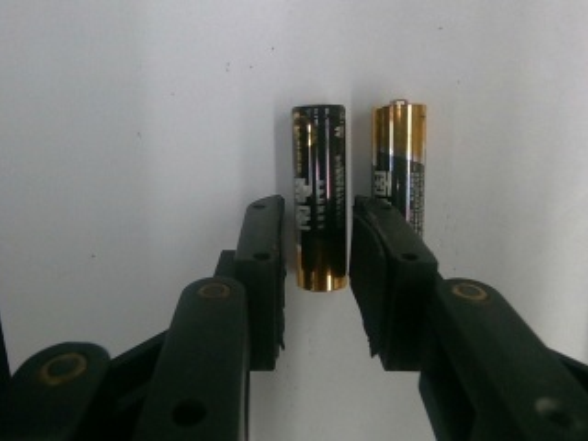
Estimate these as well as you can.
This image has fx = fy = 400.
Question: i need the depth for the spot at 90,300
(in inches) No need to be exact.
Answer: 5

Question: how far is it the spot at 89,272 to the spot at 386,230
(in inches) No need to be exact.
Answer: 3

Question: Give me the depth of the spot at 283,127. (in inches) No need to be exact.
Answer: 4

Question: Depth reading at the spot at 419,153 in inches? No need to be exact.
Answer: 4

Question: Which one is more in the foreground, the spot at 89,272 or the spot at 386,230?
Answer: spot at 386,230

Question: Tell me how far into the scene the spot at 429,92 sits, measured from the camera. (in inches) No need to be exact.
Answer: 4

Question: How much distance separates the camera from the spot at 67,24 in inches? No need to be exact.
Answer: 4

